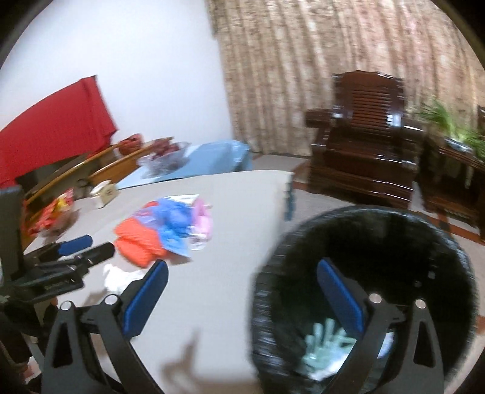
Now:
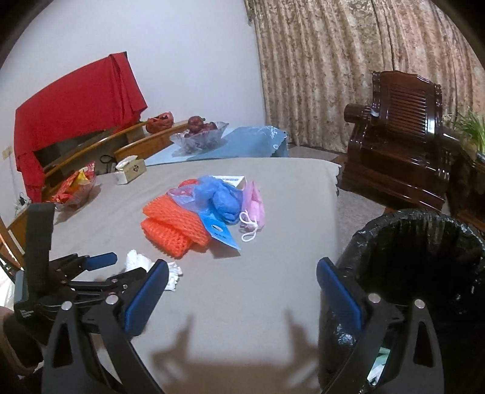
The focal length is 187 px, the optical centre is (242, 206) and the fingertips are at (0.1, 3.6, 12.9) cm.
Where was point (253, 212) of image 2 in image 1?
[202, 225]
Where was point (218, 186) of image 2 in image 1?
[169, 206]
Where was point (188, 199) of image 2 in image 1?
[149, 219]
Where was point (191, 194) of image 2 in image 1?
[152, 214]
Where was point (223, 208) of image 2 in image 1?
[176, 224]
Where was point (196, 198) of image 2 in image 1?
[155, 218]
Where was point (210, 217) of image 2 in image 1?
[167, 233]
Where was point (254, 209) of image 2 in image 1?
[203, 223]
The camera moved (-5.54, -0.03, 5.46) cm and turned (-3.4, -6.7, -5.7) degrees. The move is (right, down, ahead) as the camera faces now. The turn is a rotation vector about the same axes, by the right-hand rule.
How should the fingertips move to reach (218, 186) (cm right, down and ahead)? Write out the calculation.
Same point in image 1: (169, 206)
Lens distortion: too large to triangulate
Depth by eye ≈ 30.0 cm
Right of the camera ≈ -4.0 cm
Down from the camera ≈ -3.3 cm
From the fingertips = (right, down, depth) - fingertips = (-4.0, -3.3, 30.0) - (0.1, 3.6, 12.9) = (-4.1, -6.9, 17.1) cm
Between the fingers? no
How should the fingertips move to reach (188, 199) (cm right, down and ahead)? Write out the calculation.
Same point in image 1: (149, 219)
Lens distortion: too large to triangulate
Depth by eye ≈ 30.8 cm
Right of the camera ≈ -9.3 cm
Down from the camera ≈ -1.2 cm
From the fingertips = (right, down, depth) - fingertips = (-9.3, -1.2, 30.8) - (0.1, 3.6, 12.9) = (-9.4, -4.8, 17.9) cm
Between the fingers? no
